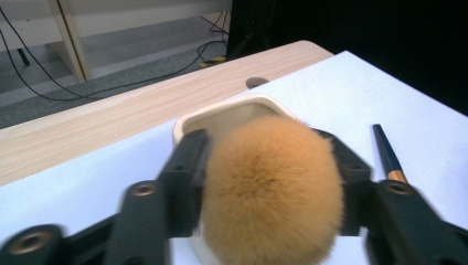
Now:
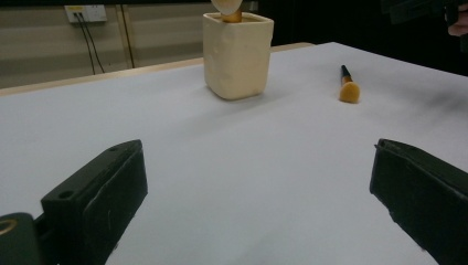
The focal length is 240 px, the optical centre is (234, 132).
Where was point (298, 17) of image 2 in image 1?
out of view
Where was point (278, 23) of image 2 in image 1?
out of view
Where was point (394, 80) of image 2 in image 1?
[444, 156]
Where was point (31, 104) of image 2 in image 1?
out of view
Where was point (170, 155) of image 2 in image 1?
out of view
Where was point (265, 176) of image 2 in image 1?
out of view
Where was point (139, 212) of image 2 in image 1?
out of view
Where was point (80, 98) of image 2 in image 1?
out of view
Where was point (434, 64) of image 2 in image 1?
[438, 71]
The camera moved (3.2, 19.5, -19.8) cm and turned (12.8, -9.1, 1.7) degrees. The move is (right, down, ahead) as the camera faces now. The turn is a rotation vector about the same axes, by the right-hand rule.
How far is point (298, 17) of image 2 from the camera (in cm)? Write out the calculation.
Same point in image 1: out of view, so can't triangulate
Estimated depth ≈ 144.0 cm
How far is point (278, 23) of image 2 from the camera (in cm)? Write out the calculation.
Same point in image 1: out of view, so can't triangulate
Estimated depth ≈ 145.2 cm
